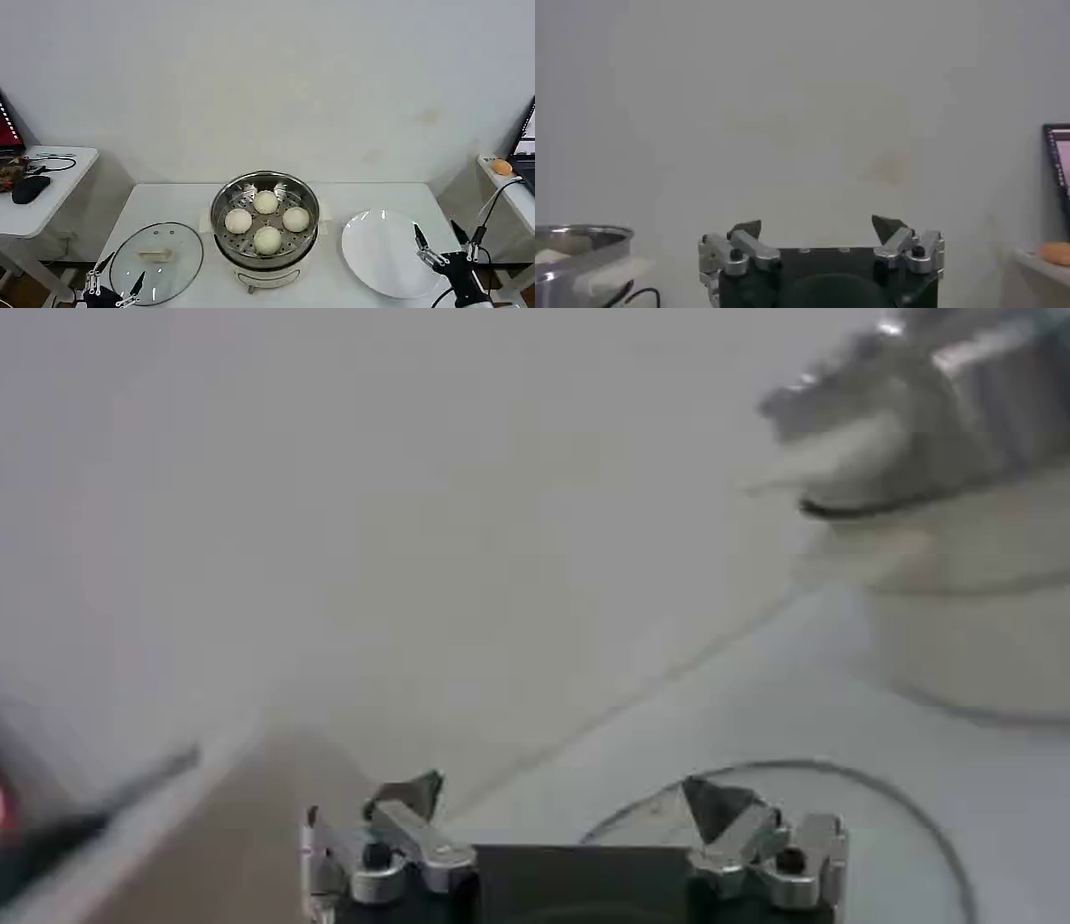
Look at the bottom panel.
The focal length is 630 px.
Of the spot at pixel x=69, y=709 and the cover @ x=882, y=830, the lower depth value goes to the cover @ x=882, y=830.
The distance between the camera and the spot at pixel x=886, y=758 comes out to 14.7 inches.
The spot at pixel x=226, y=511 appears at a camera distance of 23.8 inches.
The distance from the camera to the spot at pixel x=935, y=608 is 14.1 inches.
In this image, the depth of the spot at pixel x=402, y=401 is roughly 24.0 inches.
